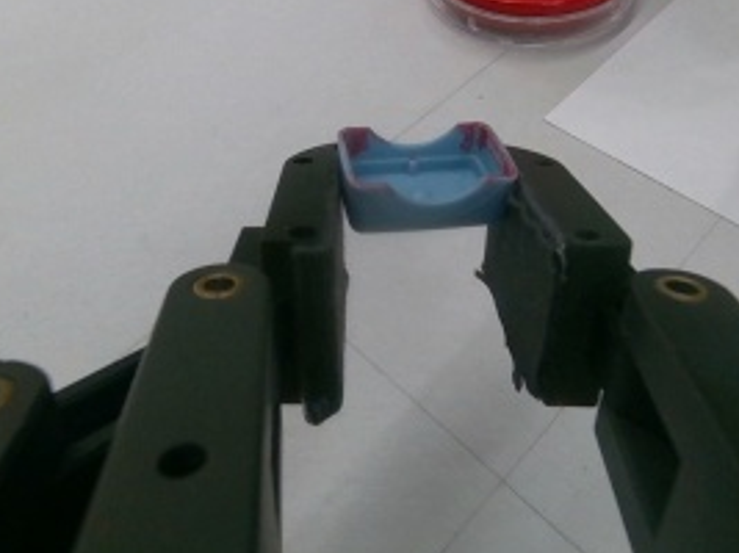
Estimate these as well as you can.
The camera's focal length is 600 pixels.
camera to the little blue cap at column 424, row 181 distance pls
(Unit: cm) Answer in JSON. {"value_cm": 8.3}
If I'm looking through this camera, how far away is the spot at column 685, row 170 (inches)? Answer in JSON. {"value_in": 7.0}
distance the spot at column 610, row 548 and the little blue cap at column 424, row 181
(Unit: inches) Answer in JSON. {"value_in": 3.6}
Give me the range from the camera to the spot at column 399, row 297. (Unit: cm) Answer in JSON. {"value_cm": 16.3}
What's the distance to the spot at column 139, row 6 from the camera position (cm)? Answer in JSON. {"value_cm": 24.9}
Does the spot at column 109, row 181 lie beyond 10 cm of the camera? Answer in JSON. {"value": true}
